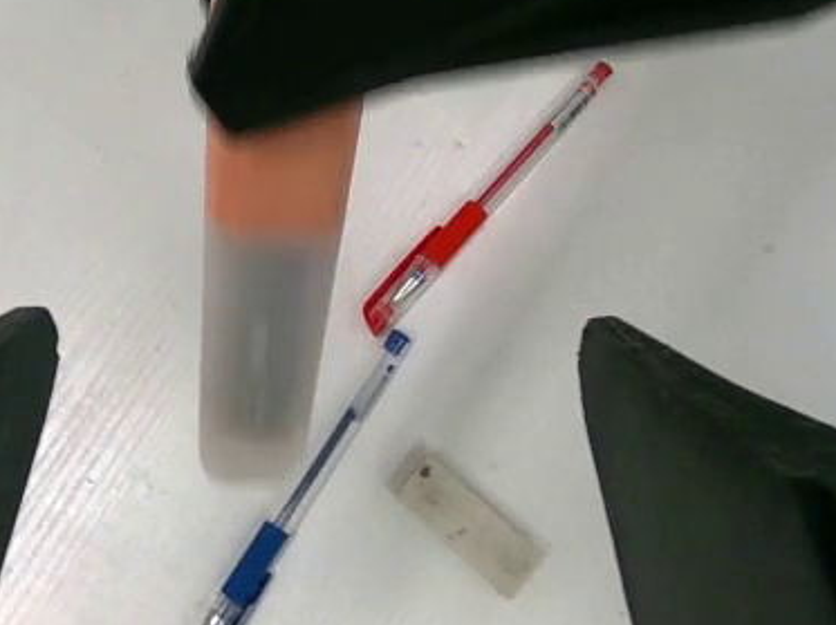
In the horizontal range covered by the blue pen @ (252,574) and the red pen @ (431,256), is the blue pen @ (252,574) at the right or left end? left
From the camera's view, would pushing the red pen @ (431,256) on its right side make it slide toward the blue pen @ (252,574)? yes
